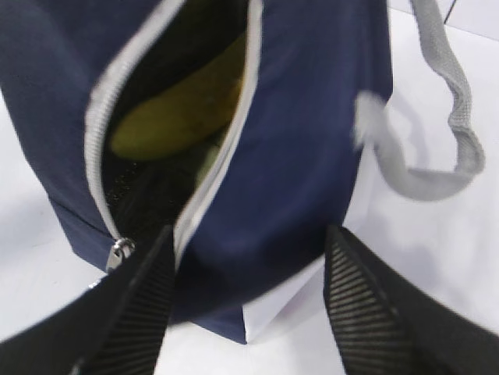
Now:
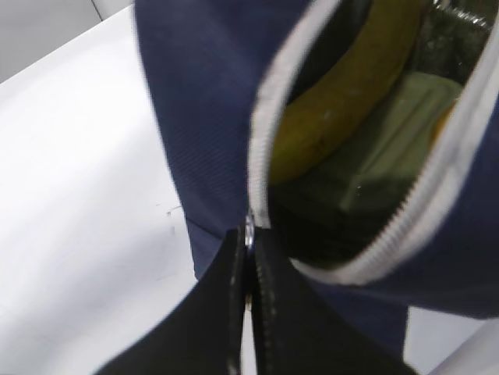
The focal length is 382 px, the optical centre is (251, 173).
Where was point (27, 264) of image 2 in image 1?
out of view
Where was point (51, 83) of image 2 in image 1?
out of view
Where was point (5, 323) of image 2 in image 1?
out of view
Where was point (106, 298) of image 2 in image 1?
out of view
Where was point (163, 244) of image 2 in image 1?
[44, 216]
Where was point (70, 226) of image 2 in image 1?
out of view
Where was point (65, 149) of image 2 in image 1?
out of view
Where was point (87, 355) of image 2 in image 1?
out of view
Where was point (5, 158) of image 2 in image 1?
out of view
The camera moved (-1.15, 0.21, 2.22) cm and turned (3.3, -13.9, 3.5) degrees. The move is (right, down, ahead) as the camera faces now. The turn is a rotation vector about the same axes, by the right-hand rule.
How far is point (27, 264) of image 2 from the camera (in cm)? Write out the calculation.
Match in image 1: out of view, so can't triangulate
Estimated depth ≈ 32.8 cm
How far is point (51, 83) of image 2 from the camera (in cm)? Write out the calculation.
Match in image 1: out of view, so can't triangulate
Estimated depth ≈ 56.0 cm
